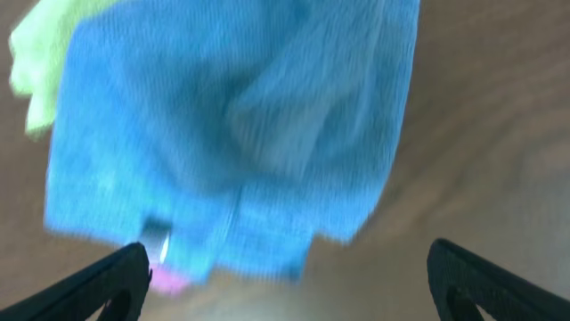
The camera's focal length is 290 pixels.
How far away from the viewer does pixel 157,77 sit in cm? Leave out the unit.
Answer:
14.6
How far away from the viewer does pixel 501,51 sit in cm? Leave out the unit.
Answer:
20.4
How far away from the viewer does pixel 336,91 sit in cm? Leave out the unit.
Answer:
16.6
